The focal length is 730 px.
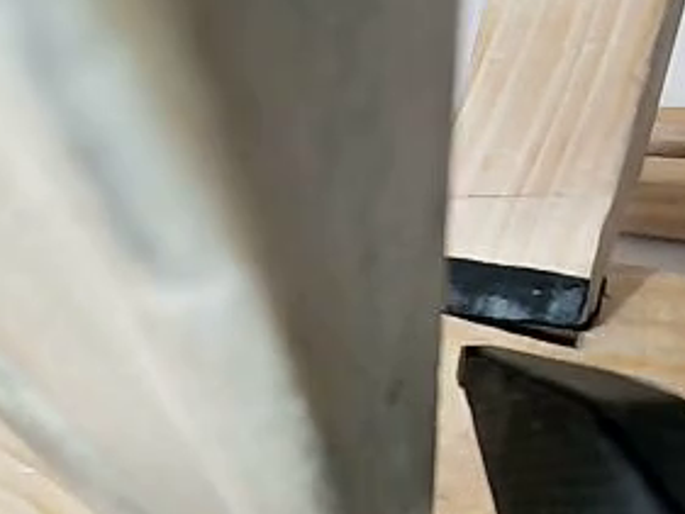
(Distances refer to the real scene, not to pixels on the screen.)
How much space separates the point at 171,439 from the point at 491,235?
0.13 metres

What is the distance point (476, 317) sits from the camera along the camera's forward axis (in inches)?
7.11

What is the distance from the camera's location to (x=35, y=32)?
0.125 ft

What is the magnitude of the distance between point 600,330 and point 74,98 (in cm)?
15.4

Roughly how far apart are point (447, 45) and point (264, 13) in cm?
2.0

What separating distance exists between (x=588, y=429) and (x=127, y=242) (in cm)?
4.7

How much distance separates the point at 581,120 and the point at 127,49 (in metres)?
0.15

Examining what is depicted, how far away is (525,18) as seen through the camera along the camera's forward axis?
18.3cm

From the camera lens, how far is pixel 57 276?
51 millimetres

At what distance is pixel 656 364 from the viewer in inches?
6.46

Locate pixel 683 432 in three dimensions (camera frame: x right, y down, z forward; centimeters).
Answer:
(2.9, 1.6, 7.0)

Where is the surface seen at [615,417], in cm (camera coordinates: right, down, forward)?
(2.4, 1.5, 7.1)

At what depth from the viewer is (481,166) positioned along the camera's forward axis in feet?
0.60

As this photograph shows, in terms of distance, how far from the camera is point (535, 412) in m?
0.08

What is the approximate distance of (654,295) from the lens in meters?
0.18

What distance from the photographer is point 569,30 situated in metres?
0.18

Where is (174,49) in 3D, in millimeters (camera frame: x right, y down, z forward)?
(-9, -11, 39)
